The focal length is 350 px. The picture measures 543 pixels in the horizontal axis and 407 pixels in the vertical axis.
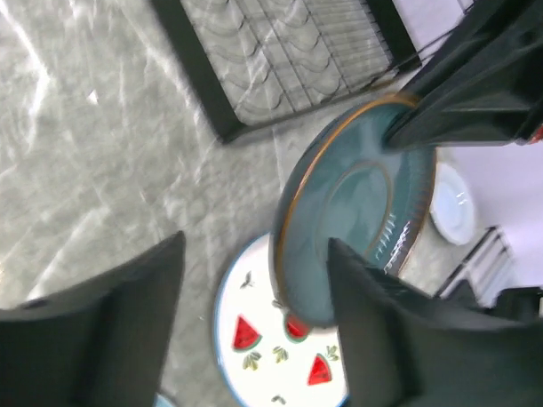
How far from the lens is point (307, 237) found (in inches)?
7.47

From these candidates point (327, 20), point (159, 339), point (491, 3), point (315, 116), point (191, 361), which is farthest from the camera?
point (327, 20)

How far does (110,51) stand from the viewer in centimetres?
35.1

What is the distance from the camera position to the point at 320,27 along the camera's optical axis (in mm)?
523

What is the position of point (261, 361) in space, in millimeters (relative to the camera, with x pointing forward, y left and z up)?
(354, 10, -161)

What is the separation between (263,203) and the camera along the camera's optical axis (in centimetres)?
41.1

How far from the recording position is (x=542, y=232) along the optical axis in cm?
66.6

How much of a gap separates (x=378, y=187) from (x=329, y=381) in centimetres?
27.1

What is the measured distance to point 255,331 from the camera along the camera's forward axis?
358 mm

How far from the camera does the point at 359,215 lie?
21.8 centimetres

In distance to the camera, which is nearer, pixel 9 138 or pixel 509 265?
pixel 9 138

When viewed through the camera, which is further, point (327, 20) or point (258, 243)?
point (327, 20)

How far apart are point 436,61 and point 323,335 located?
31.7 centimetres

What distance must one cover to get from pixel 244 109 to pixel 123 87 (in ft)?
0.451

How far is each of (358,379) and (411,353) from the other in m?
0.043

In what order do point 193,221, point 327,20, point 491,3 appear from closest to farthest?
point 491,3 < point 193,221 < point 327,20

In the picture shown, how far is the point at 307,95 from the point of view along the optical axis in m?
0.472

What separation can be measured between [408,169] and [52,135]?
0.968 feet

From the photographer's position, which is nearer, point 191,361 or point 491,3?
point 491,3

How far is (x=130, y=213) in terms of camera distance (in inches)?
12.79

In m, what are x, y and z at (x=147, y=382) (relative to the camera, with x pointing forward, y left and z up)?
(0.105, 0.038, -0.054)

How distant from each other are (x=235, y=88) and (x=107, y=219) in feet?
0.696

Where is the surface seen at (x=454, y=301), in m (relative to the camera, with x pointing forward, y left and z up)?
(0.569, -0.301, -0.161)
